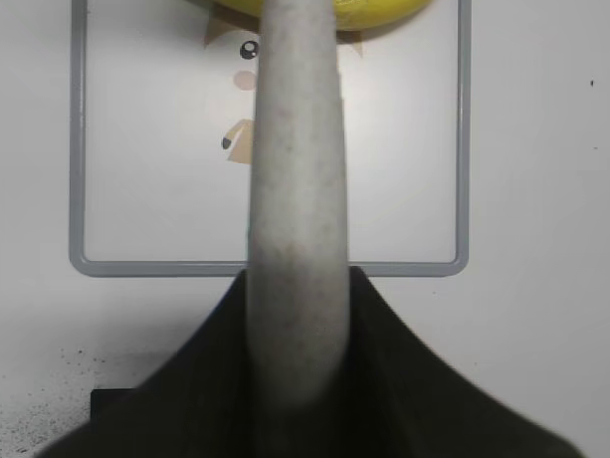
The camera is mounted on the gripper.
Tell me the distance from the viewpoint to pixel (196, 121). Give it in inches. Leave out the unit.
10.6
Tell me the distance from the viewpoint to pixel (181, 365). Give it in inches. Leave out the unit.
3.1
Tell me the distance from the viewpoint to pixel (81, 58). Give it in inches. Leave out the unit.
10.4
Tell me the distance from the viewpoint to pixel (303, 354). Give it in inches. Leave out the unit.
3.3
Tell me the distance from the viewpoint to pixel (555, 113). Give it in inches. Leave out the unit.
11.4
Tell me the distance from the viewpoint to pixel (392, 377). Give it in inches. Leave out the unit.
3.0
